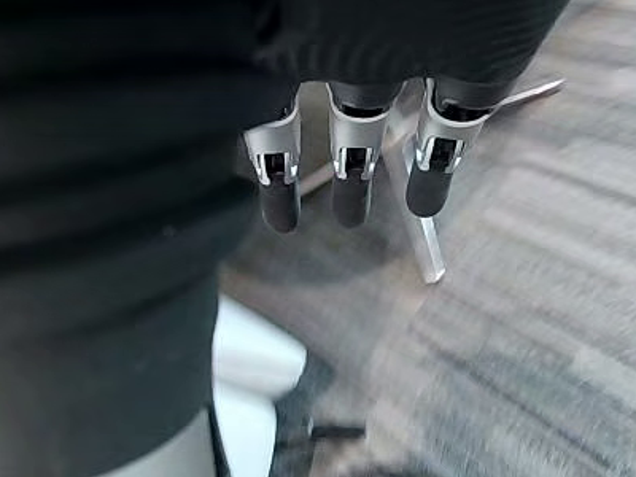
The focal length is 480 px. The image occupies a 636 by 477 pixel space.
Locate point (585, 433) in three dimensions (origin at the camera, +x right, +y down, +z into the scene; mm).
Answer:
(289, 211, 514)

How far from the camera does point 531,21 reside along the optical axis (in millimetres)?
69

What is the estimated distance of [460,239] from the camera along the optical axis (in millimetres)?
670

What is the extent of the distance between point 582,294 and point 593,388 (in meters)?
0.107

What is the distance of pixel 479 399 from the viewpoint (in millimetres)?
584

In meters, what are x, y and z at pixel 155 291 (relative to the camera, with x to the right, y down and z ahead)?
(-0.020, 0.007, 0.061)

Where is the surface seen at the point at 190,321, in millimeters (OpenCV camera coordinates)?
(-18, 12, 69)

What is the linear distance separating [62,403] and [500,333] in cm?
60.4

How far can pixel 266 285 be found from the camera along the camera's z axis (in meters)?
0.821

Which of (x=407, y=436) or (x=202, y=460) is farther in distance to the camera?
(x=407, y=436)

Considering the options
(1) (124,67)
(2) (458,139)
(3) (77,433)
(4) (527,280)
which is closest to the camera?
(1) (124,67)

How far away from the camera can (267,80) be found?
0.064 m

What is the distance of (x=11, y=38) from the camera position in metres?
0.041

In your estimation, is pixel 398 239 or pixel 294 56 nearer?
pixel 294 56

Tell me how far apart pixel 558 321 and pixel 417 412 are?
0.208 meters

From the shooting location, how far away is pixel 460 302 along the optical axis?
640 millimetres

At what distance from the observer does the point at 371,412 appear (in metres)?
0.654

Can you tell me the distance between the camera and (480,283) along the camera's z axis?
2.084ft

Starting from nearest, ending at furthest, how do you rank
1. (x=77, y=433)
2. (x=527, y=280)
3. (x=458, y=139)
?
(x=77, y=433) < (x=458, y=139) < (x=527, y=280)

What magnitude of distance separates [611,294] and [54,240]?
621 millimetres

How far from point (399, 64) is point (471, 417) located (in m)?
0.592

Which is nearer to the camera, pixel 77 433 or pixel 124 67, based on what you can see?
pixel 124 67

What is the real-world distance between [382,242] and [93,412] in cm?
67.4
